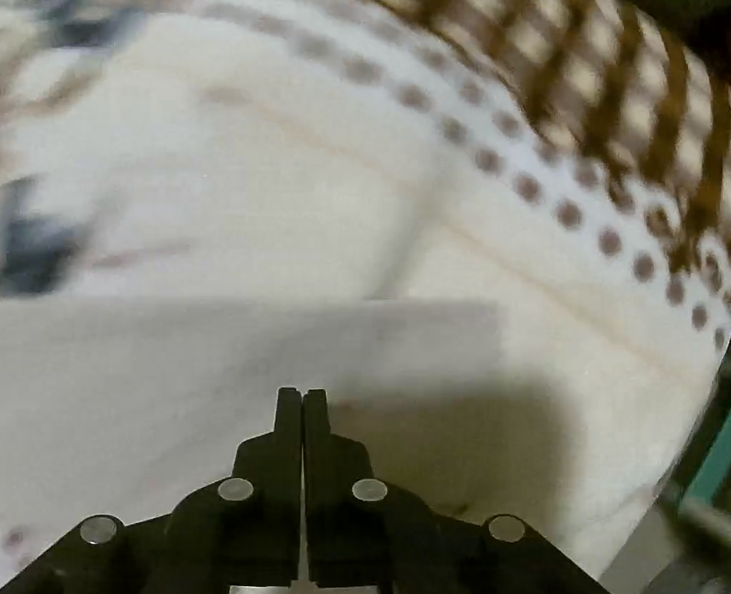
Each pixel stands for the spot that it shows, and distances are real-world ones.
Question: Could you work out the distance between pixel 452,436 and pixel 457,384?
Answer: 17 millimetres.

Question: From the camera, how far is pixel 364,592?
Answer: 131 millimetres.

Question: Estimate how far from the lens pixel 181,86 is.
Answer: 134 millimetres.

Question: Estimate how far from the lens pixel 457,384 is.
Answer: 137 millimetres.

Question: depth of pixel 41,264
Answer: 123 millimetres.

